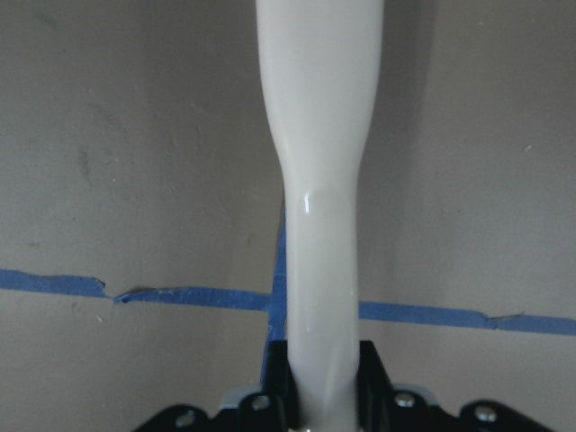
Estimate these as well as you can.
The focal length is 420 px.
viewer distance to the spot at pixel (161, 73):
173 millimeters.
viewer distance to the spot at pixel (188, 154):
183 millimeters.
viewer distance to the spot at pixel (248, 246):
196 millimeters.
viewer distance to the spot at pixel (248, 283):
201 millimeters.
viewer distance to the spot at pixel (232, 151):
183 millimeters.
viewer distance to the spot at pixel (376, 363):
138 millimeters.
